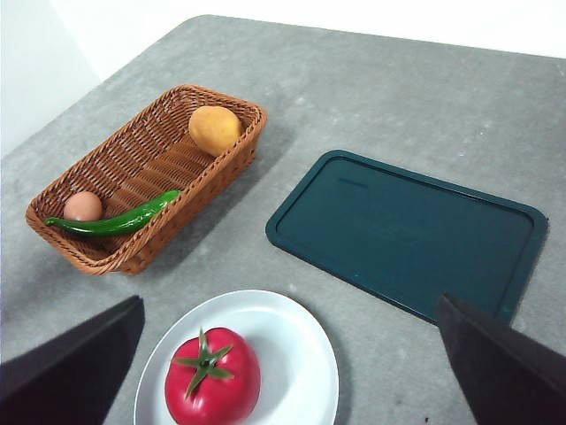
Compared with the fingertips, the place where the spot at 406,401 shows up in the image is lower.
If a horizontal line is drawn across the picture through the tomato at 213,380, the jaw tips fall above it.
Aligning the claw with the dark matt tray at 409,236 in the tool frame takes 127 millimetres to the right and 106 millimetres down.
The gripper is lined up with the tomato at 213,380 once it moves 60 millimetres to the left and 164 millimetres down.
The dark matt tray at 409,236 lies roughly 325 millimetres from the fingertips.
